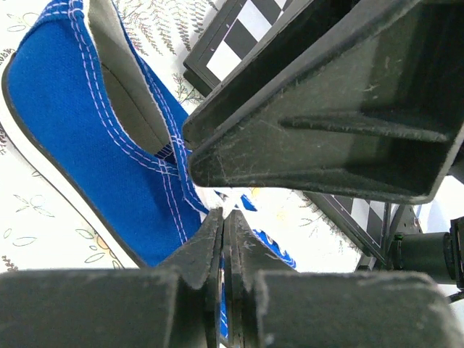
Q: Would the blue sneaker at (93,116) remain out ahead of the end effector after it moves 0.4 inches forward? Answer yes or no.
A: Yes
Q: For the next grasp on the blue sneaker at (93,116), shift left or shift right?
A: Left
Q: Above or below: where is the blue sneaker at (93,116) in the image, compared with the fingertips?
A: Above
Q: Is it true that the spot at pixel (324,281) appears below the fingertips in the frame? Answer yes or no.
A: Yes
